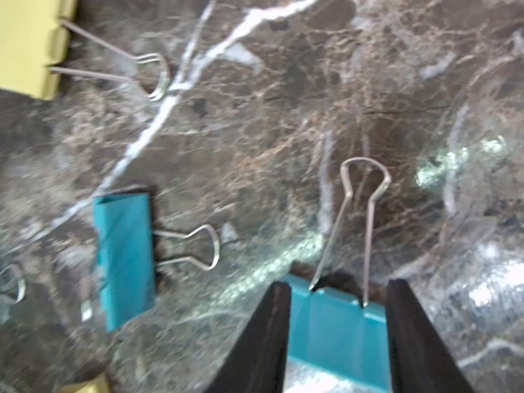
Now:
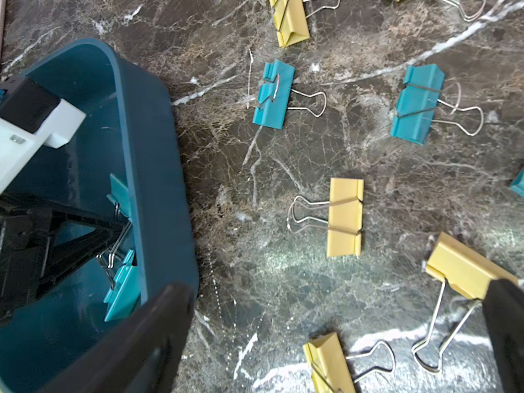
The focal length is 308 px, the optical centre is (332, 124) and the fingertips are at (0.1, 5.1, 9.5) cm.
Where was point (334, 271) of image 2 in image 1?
out of view
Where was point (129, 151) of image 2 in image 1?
out of view
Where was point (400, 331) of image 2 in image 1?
out of view
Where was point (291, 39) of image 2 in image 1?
out of view
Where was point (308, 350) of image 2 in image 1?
out of view
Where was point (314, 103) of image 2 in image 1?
[8, 284]
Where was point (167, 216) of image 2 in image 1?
out of view
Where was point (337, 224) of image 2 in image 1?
out of view
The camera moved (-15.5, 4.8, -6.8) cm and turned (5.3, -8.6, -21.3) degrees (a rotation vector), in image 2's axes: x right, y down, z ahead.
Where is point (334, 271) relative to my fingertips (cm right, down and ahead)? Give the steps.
Same point in image 1: out of view, so can't triangulate
Depth by eye ~ 23.2 cm
Right of the camera ~ 0.1 cm
Down from the camera ~ 10.3 cm
From the fingertips = (right, down, depth) - fingertips = (0.1, 10.3, 23.2) - (0.1, 5.1, 9.5) = (0.0, 5.2, 13.7) cm
Would the fingertips close on that exact spot? no
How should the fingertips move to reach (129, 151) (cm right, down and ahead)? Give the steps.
Same point in image 1: out of view, so can't triangulate
Depth by eye ~ 21.8 cm
Right of the camera = (x - centre x) * depth / focal length = (129 - 332) * 21.8 / 308 = -14.4 cm
Down from the camera = (y - centre y) * depth / focal length = (151 - 124) * 21.8 / 308 = 1.9 cm
From the fingertips = (right, down, depth) - fingertips = (-14.4, 1.9, 21.8) - (0.1, 5.1, 9.5) = (-14.5, -3.2, 12.3) cm
Would the fingertips close on that exact spot? no
